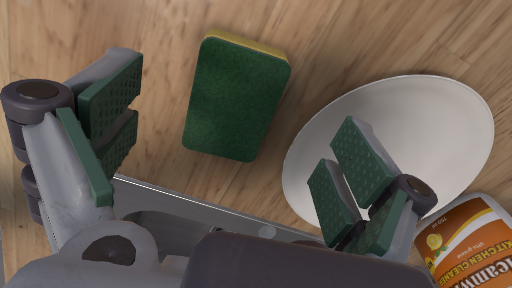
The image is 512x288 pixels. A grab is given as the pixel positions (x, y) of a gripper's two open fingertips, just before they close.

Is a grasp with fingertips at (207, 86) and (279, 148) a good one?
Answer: No

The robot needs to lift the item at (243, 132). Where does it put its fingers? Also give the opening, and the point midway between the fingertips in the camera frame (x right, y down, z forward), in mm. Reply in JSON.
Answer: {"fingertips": [[181, 81], [281, 109]], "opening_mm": 87, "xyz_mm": [-19, -40, 221]}

